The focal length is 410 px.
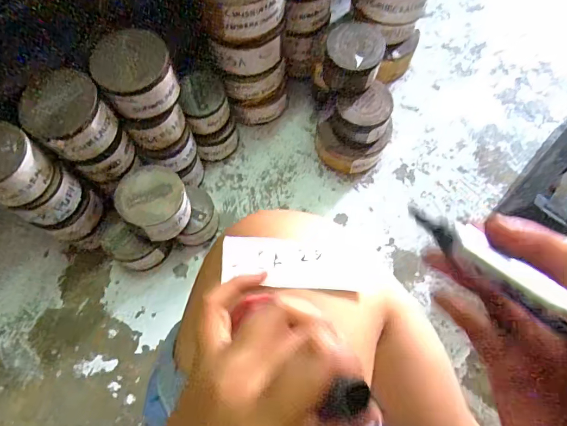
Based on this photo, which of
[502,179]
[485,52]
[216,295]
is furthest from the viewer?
[485,52]

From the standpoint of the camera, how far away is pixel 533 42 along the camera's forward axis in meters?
0.674

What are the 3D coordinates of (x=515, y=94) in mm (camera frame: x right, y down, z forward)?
(359, -184, 634)

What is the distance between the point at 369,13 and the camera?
1.817ft

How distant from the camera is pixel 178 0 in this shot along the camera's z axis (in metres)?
0.445

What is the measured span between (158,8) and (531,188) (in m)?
0.484

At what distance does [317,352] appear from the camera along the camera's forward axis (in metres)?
0.160

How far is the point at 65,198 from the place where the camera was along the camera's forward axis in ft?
1.427

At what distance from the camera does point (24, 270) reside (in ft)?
1.742

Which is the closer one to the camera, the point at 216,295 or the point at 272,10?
the point at 216,295

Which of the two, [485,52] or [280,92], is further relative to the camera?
[485,52]

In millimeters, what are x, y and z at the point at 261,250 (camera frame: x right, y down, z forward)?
(-15, 25, 271)

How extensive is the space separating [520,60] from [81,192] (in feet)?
2.216

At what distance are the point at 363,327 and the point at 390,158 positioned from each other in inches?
14.00

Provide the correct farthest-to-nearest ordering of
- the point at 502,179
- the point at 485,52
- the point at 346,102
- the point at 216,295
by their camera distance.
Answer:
the point at 485,52 → the point at 502,179 → the point at 346,102 → the point at 216,295

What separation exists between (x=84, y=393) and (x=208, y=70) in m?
0.406

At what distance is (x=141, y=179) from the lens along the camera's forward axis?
1.486 ft

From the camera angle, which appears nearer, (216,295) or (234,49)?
(216,295)

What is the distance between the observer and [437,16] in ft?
2.250

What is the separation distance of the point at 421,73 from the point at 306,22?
0.224 m

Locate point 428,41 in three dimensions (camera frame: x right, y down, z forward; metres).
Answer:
(0.235, -0.279, 0.664)

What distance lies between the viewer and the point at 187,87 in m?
0.491

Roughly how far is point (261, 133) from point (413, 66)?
26.7 cm
